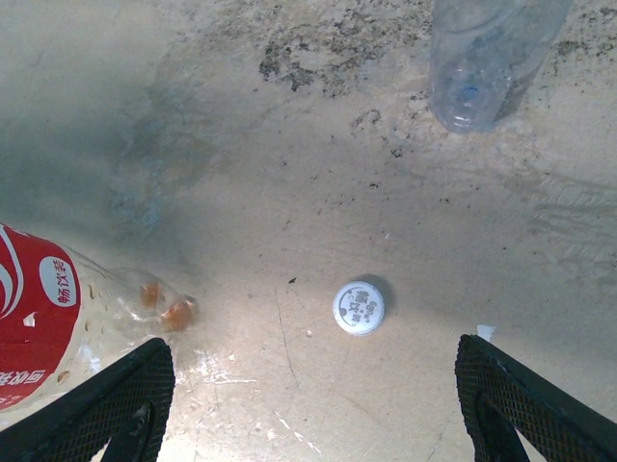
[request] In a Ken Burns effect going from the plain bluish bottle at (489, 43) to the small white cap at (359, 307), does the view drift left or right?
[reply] left
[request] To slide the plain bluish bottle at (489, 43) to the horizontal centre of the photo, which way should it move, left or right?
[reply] left
